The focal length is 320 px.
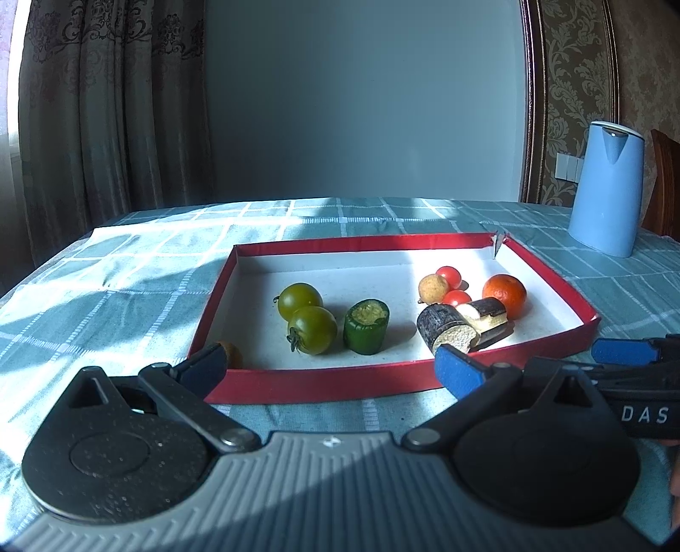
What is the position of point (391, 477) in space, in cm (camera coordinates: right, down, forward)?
(1.1, 3.8, 4.8)

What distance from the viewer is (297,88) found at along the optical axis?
3.404ft

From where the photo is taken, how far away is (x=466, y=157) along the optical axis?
1005 millimetres

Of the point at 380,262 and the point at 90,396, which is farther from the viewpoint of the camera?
the point at 380,262

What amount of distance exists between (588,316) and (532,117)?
0.903m

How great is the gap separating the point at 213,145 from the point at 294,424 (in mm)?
1285

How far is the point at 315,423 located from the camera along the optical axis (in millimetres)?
172

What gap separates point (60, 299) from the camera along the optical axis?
0.277 metres

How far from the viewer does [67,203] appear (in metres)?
0.641

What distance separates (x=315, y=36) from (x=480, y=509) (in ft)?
4.182

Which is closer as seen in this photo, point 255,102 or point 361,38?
point 361,38

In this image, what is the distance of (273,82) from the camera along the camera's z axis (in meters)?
1.043

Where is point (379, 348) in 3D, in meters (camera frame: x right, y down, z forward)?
(0.035, 0.057, 0.225)

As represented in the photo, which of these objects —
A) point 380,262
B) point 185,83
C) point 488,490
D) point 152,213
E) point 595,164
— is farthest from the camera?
point 185,83

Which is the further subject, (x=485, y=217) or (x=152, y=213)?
(x=152, y=213)

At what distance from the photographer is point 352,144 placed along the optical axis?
3.568 ft

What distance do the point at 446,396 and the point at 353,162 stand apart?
1045 millimetres

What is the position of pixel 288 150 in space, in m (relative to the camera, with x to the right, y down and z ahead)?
(-0.167, -0.454, 1.146)

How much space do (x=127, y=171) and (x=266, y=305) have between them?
875 mm

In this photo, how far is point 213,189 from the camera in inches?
49.94

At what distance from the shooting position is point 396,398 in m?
0.187

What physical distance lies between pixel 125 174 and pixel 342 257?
2.849 feet

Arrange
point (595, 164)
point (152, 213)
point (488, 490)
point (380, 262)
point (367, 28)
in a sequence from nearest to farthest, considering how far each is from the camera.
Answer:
point (488, 490) → point (380, 262) → point (595, 164) → point (152, 213) → point (367, 28)
